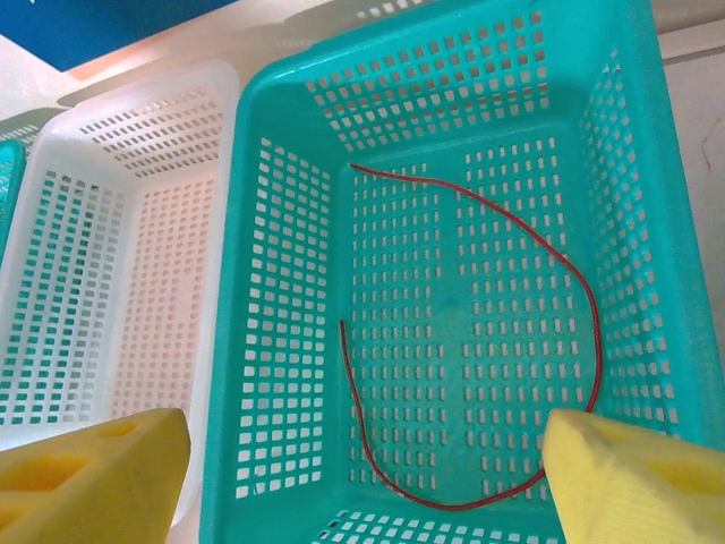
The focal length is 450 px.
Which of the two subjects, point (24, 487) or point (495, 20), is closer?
point (24, 487)

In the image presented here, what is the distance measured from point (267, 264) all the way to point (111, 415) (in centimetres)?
27.1

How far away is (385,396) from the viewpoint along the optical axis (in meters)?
0.341

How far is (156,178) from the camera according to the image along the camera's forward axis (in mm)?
497

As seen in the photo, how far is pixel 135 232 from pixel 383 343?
0.327m

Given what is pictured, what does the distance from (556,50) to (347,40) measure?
0.137 metres

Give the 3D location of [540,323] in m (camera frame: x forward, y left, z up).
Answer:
(0.305, -0.124, -0.035)

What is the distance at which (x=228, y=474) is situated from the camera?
0.270m

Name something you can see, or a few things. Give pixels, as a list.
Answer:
- red cable (596, 330)

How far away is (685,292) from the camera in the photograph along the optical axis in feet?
0.613

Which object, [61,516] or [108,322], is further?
[108,322]

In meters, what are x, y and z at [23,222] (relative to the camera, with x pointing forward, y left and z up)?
(0.425, 0.325, 0.048)

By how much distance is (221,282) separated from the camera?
0.298 meters

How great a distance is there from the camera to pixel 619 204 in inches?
9.72

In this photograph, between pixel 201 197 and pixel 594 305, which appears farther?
pixel 201 197

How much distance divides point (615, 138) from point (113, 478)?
10.97 inches

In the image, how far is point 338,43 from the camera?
30.3 centimetres

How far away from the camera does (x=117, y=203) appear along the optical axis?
0.496 metres
